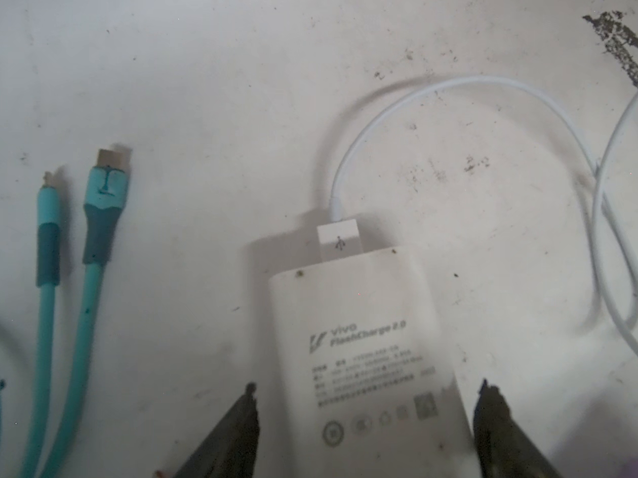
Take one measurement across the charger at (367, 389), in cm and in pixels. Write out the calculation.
True span ~ 4.3 cm
Opposite edges: (286, 403), (454, 375)
Span in the image = sqrt((454 - 286)**2 + (403 - 375)**2) = 170 px
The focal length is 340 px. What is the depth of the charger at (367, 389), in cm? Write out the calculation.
Depth = focal length * true span / span in the image = 340 * 4.3 / 170 = 8.6 cm
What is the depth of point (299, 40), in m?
0.156
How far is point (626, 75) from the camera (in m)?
0.163
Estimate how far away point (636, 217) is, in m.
0.136
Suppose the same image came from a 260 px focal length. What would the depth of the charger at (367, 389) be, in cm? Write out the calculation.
Depth = focal length * true span / span in the image = 260 * 4.3 / 170 = 6.6 cm
